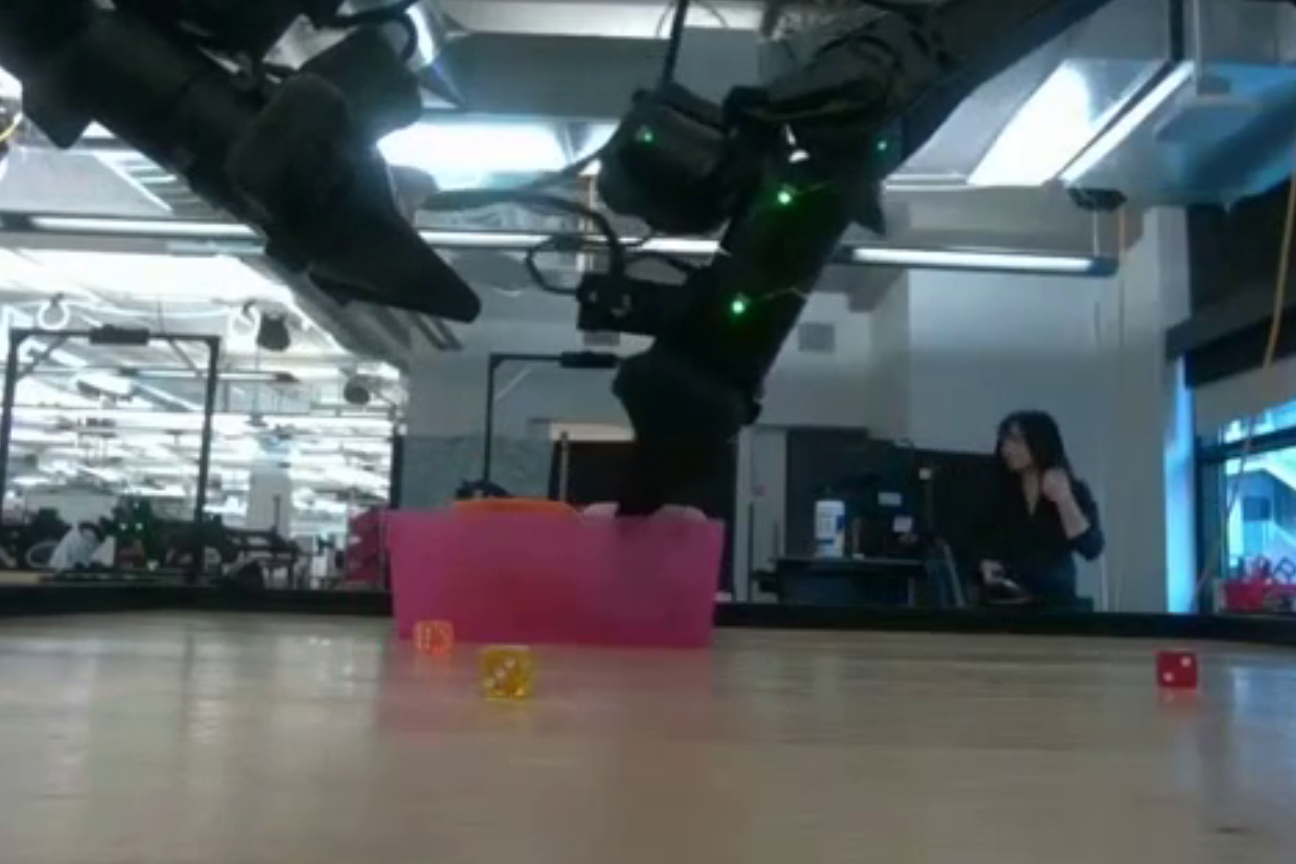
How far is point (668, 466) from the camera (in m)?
0.482
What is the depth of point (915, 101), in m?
0.448
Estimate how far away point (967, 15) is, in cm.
45.3
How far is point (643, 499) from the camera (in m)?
0.491
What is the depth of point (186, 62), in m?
0.409
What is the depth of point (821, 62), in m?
0.452
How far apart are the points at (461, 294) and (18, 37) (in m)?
0.225
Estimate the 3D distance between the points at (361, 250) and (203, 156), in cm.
7.9
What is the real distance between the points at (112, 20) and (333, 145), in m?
0.113
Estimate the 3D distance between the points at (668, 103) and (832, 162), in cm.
9.7
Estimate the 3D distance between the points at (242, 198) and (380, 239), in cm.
8.3
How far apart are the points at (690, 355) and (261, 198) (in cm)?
21.9
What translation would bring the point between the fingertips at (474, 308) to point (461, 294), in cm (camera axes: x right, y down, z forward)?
-0.4, -0.4, -1.1
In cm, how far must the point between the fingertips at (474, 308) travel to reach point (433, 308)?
2.1
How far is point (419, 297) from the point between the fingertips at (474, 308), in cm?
2.9
